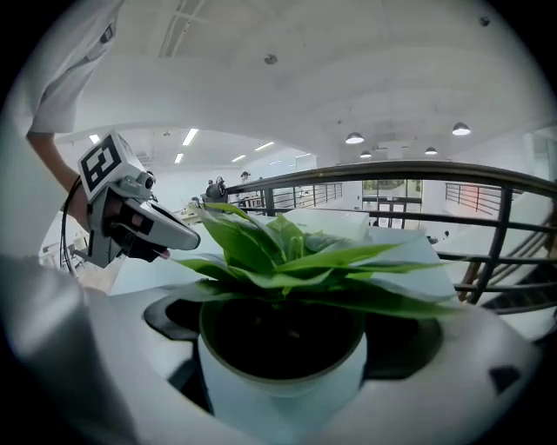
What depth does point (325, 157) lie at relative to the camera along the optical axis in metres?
5.44

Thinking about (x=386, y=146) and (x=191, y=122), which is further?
(x=386, y=146)

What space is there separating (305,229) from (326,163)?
6191 millimetres

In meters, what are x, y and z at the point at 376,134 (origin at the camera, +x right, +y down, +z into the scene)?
(4.053, -3.666, 4.361)

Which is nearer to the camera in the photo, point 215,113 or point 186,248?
point 186,248

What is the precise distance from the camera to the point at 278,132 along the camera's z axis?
3.01 m

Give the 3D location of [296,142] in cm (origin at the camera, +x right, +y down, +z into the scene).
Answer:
(42.1, -231.0, 364.6)

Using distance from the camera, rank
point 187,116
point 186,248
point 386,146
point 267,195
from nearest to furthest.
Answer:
point 186,248, point 267,195, point 187,116, point 386,146

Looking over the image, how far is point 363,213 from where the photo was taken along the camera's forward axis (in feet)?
1.45

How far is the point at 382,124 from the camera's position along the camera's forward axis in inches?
144.08

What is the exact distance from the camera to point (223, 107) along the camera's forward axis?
1.86 m

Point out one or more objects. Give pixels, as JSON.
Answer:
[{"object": "white pot", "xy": [281, 386]}]

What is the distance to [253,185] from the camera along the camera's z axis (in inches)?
39.70

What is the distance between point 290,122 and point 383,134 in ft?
13.94

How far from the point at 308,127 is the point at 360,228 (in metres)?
4.82

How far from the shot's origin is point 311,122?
12.966 feet

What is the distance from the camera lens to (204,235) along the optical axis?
1.995ft

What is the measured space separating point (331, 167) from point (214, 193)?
110.5 centimetres
